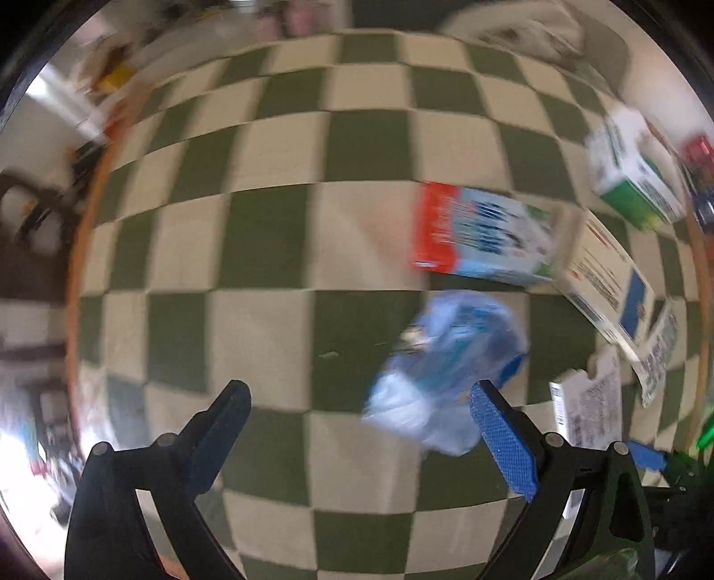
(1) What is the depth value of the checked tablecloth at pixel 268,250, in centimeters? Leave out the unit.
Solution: 19.5
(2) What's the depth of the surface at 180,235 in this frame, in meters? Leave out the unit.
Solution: 0.202
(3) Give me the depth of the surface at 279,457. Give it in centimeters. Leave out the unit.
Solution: 17.2
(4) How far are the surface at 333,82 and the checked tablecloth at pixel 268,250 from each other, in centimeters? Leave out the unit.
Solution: 20.8
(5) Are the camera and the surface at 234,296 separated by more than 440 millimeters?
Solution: nope
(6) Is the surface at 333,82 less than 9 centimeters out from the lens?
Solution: nope
